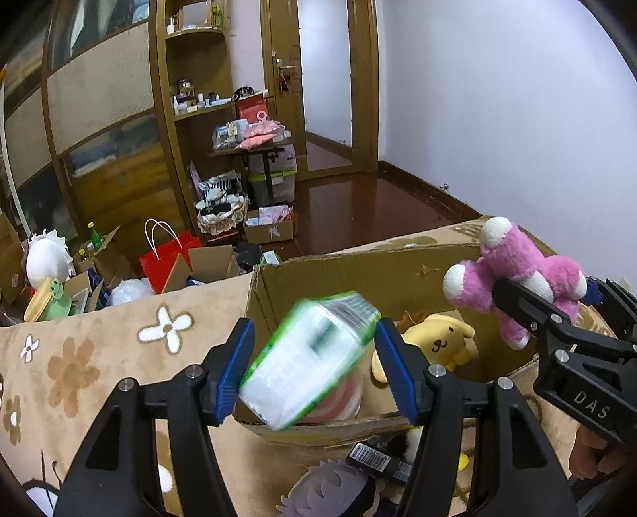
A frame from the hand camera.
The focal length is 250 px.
Query: Is the cardboard box at (346, 274) nearer the camera than the surface at (310, 174), or is it the reverse?
Result: The cardboard box at (346, 274)
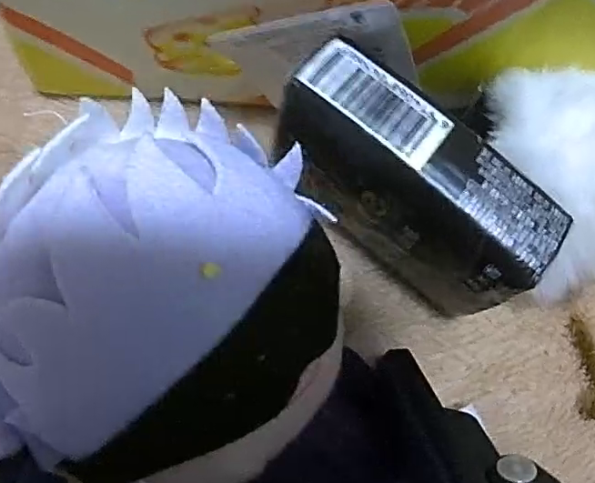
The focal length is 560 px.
Query: Is the plush doll at (151, 313) nearer the camera than the barcode at (373, 101), or is it the reverse?
Result: The plush doll
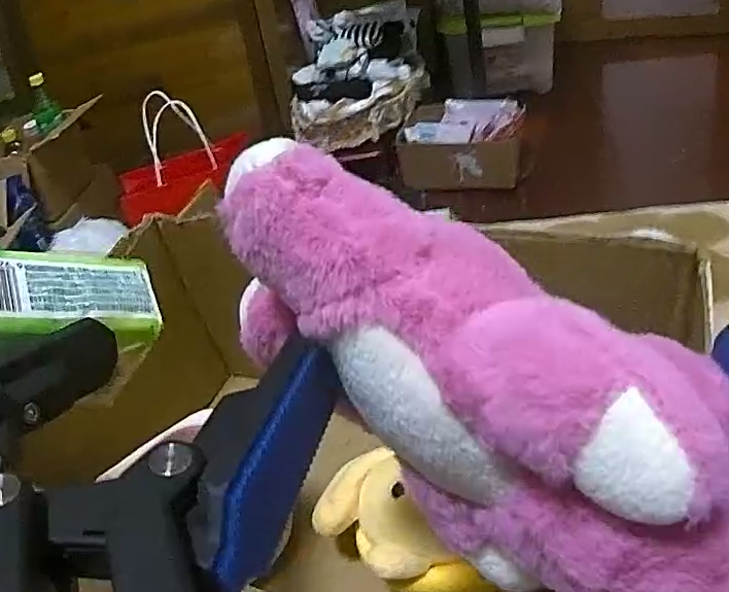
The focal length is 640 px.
Query: Is the surface at (553, 139) nearer the camera than the pink plush at (484, 389), or is it the reverse?
Result: The pink plush at (484, 389)
